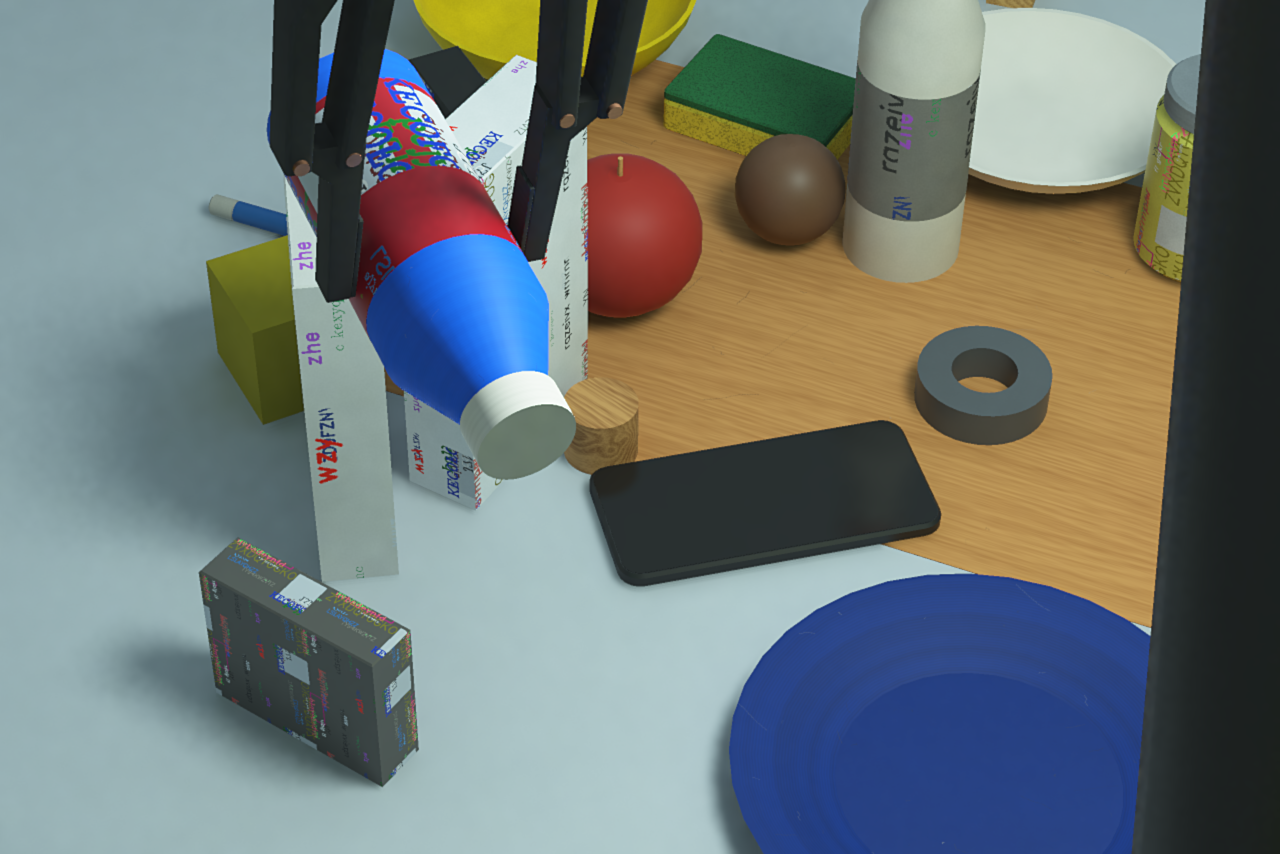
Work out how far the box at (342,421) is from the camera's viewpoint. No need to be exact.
Roughly 1.1m
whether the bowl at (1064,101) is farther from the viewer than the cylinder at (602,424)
Yep
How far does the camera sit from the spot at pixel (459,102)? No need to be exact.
Roughly 1.3m
